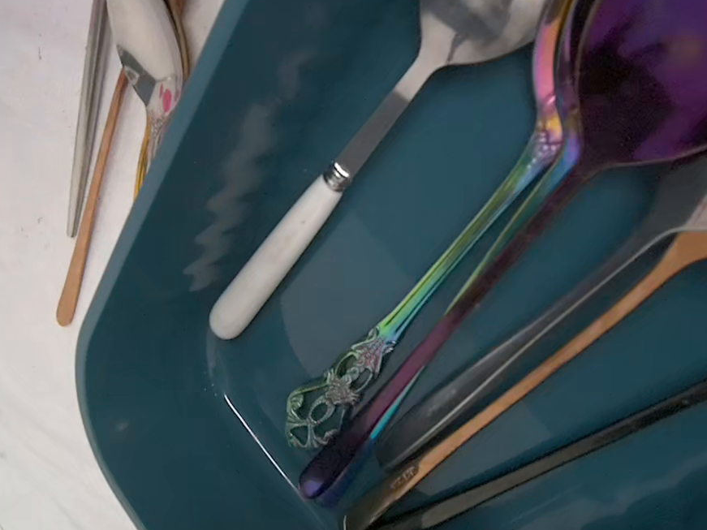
Need to know the nearer one: point 693,441 or point 235,92.
point 235,92
Camera distance of point 196,67?
11.6 centimeters
Range to point 302,450?
21.0 centimeters
Which lies at the greater depth: point 298,438 or point 2,475?
point 2,475
Depth of point 702,53 from the viewer?
12.7 centimeters
Could you tell me how far apart point 2,475 and point 298,438 really are?
27.7 centimeters
